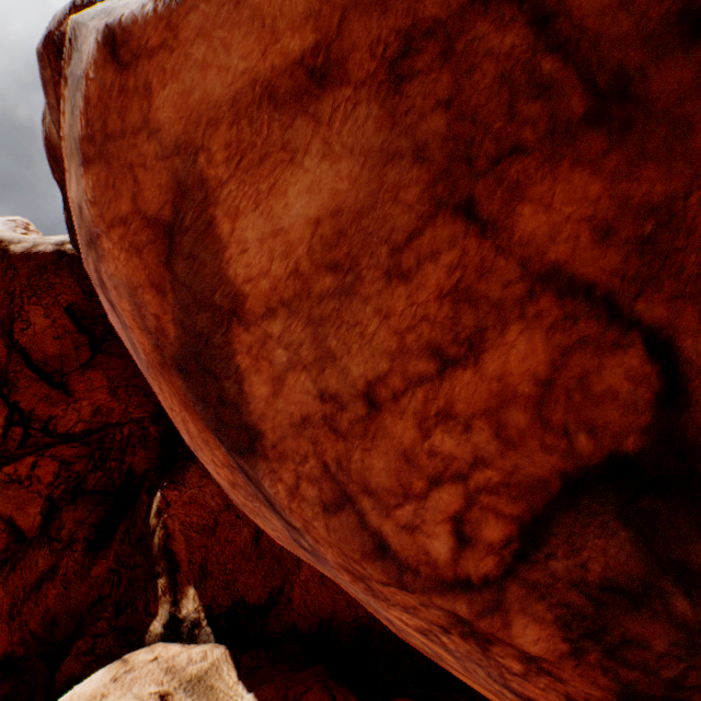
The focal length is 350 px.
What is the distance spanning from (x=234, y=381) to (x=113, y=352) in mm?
13500

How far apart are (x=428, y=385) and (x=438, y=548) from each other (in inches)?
39.9

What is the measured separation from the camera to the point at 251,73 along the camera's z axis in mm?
2549

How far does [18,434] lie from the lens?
36.4ft

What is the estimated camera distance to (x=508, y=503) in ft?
6.53

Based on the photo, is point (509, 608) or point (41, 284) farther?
point (41, 284)

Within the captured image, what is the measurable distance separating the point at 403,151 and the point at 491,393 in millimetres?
1742

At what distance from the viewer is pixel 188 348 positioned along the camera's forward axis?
2846 mm

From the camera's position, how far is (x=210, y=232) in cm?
268

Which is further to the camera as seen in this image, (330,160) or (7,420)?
(7,420)

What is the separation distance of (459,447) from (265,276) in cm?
181

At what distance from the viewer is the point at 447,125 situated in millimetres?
2197

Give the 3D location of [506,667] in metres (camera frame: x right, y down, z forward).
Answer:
(1.03, 2.09, 2.31)

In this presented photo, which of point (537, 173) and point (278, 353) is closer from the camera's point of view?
point (537, 173)

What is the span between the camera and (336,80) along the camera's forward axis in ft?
8.01

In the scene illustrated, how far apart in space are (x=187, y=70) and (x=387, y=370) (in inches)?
109

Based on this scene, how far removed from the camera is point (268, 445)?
2.81 m

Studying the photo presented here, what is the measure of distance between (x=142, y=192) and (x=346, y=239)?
180cm

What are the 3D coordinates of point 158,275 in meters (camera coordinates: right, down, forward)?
(-1.57, -0.61, 2.87)

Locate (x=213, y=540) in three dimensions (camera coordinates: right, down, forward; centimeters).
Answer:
(-373, 515, 950)

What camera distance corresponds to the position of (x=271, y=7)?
244 cm

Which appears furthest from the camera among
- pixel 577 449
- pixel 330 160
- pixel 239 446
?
pixel 239 446

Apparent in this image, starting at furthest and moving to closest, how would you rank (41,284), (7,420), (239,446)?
1. (41,284)
2. (7,420)
3. (239,446)
